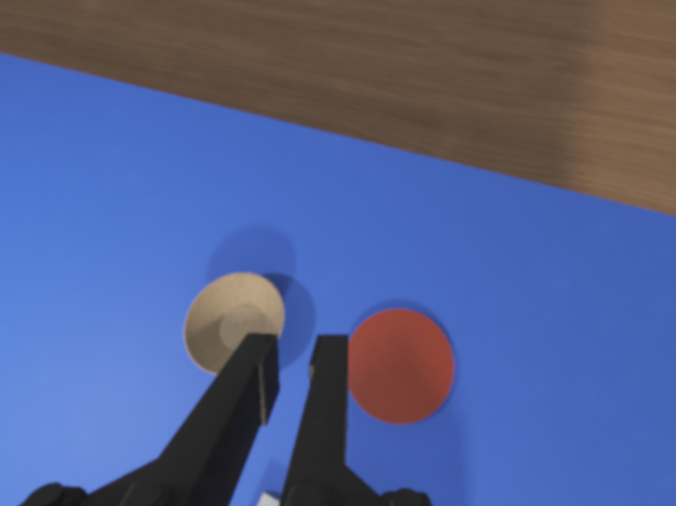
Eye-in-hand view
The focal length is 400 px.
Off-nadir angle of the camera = 24 deg
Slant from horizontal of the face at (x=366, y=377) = 0 deg
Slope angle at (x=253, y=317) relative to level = 1 deg
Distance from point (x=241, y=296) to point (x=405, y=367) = 16.1 centimetres
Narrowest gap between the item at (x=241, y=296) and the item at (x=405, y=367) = 5.7 centimetres
